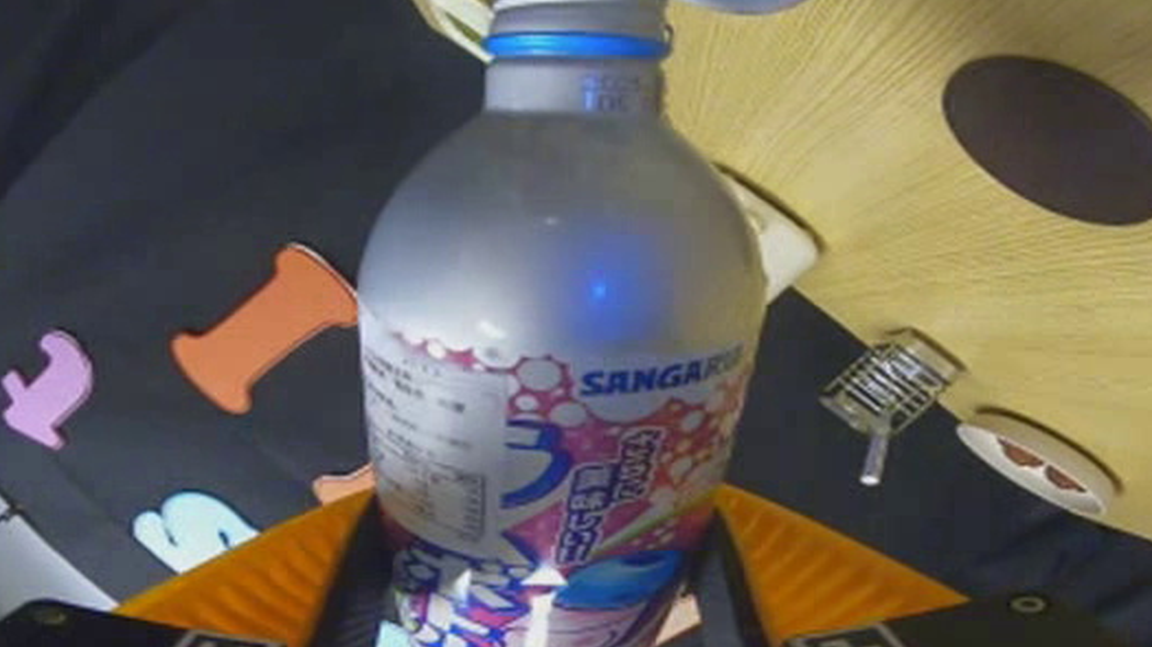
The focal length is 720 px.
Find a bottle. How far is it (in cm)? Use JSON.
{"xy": [560, 257], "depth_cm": 9.0}
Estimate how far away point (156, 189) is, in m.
0.82
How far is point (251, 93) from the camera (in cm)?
81.6
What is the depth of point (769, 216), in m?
0.46
